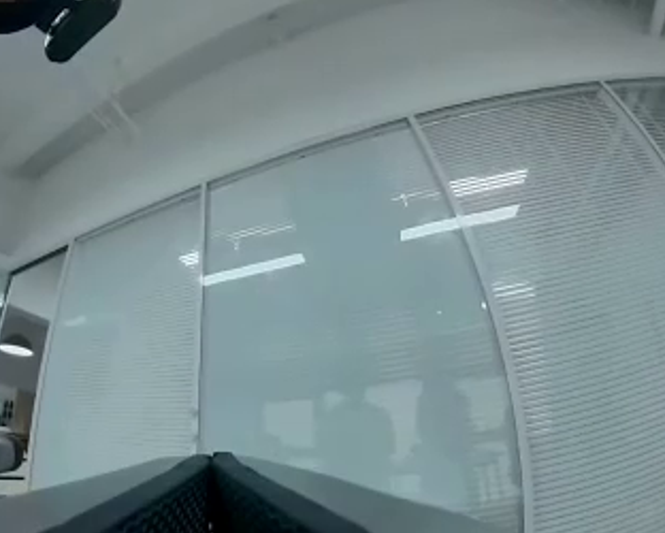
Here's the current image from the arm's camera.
What depth does the camera see point (476, 195) at? I need it in cm. Number only. 128
What's the camera's distance to point (18, 107)? I need it in cm. Number only. 162
Report the depth value at point (442, 175). I need it in cm. Number only. 133
If you stretched a string from point (476, 195) straight to point (9, 99), how long would it be? I need it in cm. Number only. 314
What's the as-the-crow-flies distance from point (18, 107) to point (363, 470)? I need it in cm. Number only. 325
Of the two, point (363, 470) and point (9, 99), which is closest to the camera? point (363, 470)
